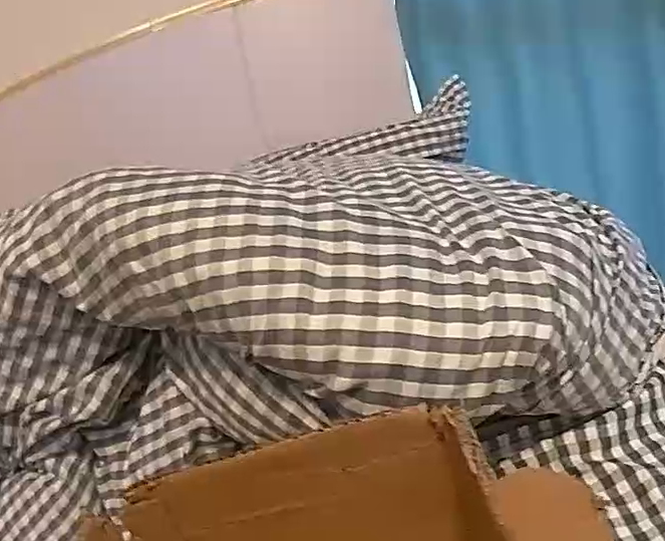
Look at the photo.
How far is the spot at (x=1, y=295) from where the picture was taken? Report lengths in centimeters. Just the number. 48.2
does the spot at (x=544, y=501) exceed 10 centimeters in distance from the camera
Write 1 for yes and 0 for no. 1
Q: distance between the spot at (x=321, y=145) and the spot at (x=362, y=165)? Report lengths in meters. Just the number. 0.439
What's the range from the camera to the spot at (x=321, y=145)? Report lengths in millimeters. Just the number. 971
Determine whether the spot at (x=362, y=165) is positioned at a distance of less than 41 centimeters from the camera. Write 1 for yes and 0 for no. 0
